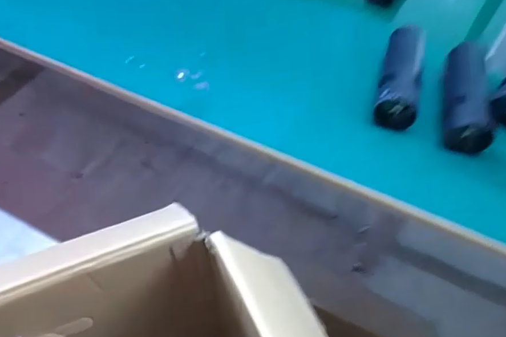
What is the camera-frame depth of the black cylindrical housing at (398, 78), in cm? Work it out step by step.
Edge pixels: (407, 25), (392, 130)
Actual span parallel to the image plane ~ 14.9 cm
Span in pixels = sqrt((407 - 392)**2 + (130 - 25)**2) = 106 px
Focal length ~ 400 px
Depth = focal length * actual span / span in pixels = 400 * 14.9 / 106 = 56.2 cm
